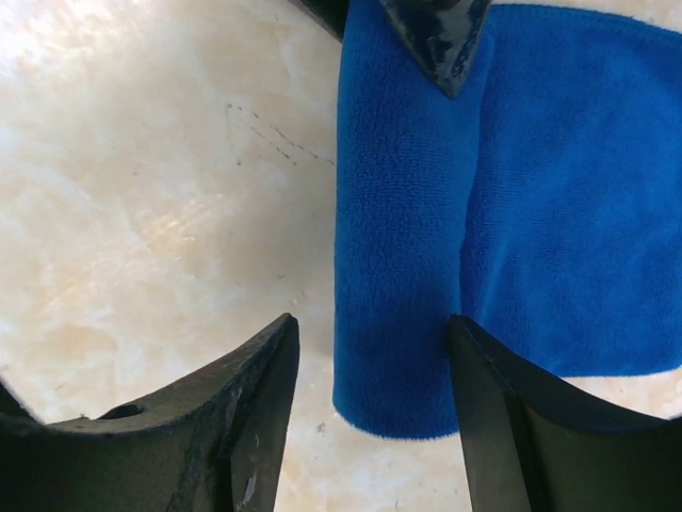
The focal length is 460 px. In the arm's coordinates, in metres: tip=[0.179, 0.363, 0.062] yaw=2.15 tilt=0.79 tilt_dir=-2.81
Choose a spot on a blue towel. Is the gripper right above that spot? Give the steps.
Blue towel: at (521, 187)
Where the gripper would land: (376, 322)
Gap right in the picture ≈ 0.068 m
Gap up in the picture ≈ 0.046 m
Picture right, in the arm's axes = (cos(yaw), sin(yaw)) = (cos(2.15), sin(2.15)) = (-0.547, 0.837)
Picture up, in the arm's axes = (-sin(yaw), cos(yaw)) = (-0.837, -0.547)
Move = gap right · picture right + gap up · picture up = 0.068 · (-0.547, 0.837) + 0.046 · (-0.837, -0.547) = (-0.076, 0.032) m
New position = tip + move = (0.179, 0.363) + (-0.076, 0.032) = (0.103, 0.395) m
Length of the move = √((-0.076)² + 0.032²) = 0.082 m
Lined up (within 0.02 m)? 0.082 ≥ 0.02, so no
